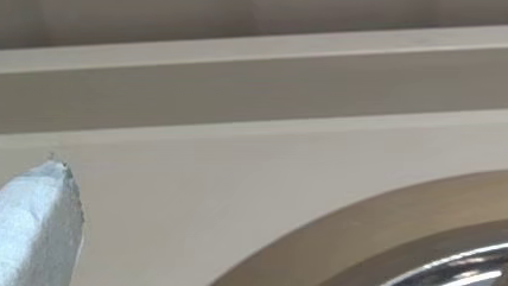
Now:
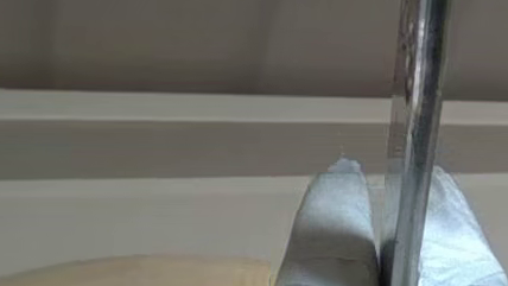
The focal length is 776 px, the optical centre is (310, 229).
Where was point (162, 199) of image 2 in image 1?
out of view
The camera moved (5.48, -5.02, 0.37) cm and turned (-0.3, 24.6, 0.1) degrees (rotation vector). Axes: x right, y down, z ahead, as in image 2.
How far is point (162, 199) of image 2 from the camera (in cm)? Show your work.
Match in image 1: out of view, so can't triangulate
Depth by eye ≈ 29.9 cm
